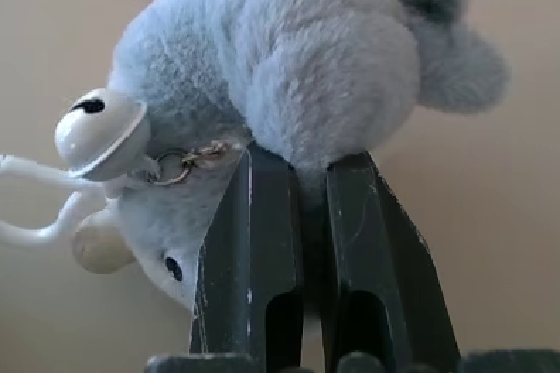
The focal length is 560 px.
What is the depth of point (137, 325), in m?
0.15
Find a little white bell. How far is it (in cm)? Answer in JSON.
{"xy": [103, 132], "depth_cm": 12.2}
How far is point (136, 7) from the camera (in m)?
0.20
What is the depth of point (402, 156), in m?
0.17
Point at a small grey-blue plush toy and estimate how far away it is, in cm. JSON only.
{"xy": [293, 51], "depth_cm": 11.4}
